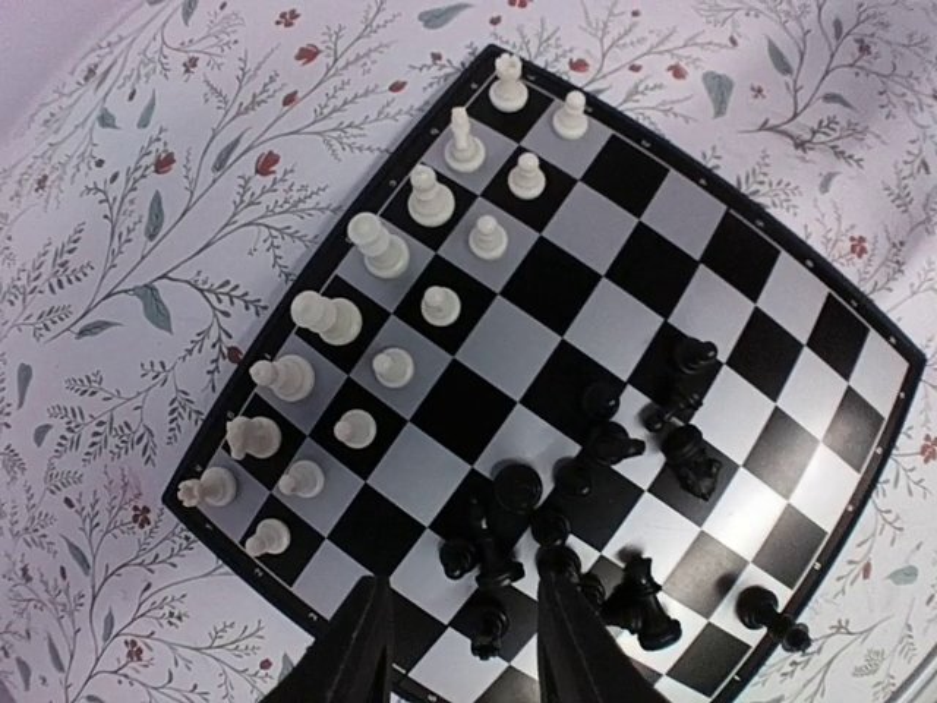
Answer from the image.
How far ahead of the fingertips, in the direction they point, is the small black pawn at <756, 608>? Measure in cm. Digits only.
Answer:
4.2
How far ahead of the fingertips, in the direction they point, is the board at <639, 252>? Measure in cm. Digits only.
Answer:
13.7
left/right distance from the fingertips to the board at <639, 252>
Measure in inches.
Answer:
right: 2.9
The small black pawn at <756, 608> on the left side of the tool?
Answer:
No
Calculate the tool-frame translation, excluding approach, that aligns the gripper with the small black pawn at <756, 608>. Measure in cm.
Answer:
right: 12.5, down: 8.8
